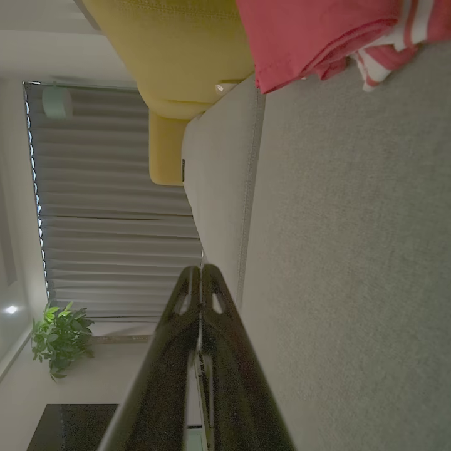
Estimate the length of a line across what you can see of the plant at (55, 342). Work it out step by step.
Actual size ≈ 72.5 cm
Endpoints: (33, 358), (88, 319)
Size in pixels = sqrt((88 - 33)^2 + (358 - 319)^2) = 67 px
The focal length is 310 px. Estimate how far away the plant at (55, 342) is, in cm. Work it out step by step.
Depth = focal length * actual size / size in pixels = 310 * 72.5 / 67 = 335.4 cm
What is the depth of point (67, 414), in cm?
274.8
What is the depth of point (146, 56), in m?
0.680
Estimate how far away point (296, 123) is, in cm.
27.3
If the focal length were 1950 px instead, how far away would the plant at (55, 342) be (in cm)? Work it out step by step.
Depth = focal length * actual size / size in pixels = 1950 * 72.5 / 67 = 2110.1 cm
